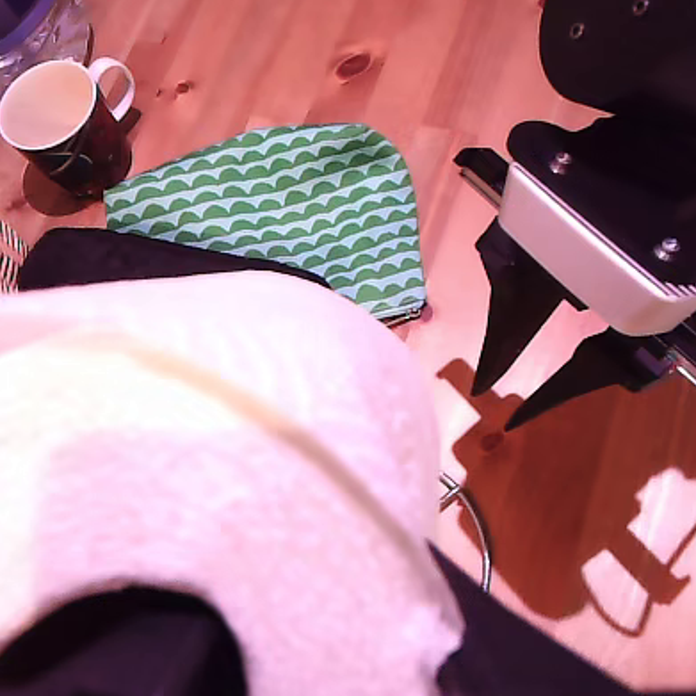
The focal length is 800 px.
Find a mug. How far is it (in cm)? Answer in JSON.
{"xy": [54, 118], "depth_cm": 63.4}
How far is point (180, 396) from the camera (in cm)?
9.7
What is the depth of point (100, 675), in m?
0.082
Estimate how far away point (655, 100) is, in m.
0.244
